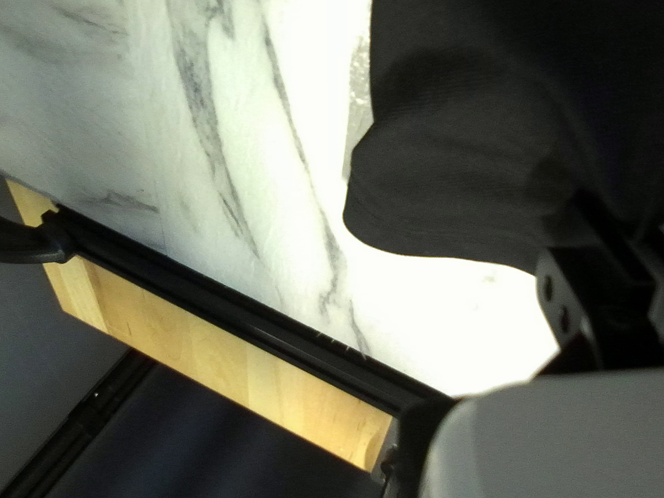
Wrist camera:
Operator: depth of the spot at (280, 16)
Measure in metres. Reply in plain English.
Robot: The spot at (280, 16) has a depth from the camera of 0.20 metres.
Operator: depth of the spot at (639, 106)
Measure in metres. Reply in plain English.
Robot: The spot at (639, 106) has a depth from the camera of 0.14 metres.
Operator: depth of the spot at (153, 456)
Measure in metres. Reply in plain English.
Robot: The spot at (153, 456) has a depth from the camera of 0.66 metres.
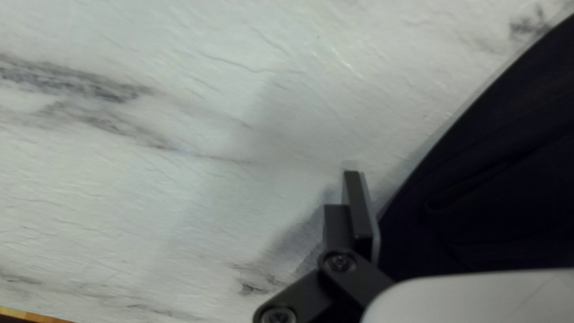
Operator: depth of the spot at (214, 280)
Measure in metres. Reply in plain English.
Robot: The spot at (214, 280) has a depth from the camera of 0.22 metres.
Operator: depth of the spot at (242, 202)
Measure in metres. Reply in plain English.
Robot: The spot at (242, 202) has a depth from the camera of 0.19 metres.
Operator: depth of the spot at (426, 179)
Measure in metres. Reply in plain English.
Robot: The spot at (426, 179) has a depth from the camera of 0.17 metres.
